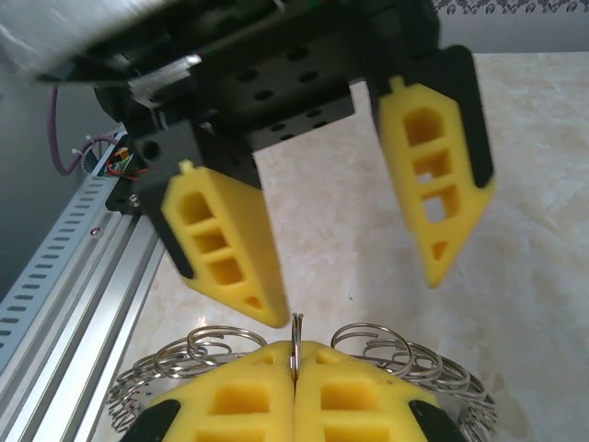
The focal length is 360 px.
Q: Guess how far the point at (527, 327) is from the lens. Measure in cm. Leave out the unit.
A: 27.7
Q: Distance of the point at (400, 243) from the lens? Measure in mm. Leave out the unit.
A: 335
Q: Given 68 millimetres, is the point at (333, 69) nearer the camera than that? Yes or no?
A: no
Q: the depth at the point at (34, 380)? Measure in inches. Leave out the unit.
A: 10.8
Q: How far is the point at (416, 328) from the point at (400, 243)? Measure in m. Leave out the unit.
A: 0.083
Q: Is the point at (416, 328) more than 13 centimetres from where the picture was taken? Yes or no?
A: yes
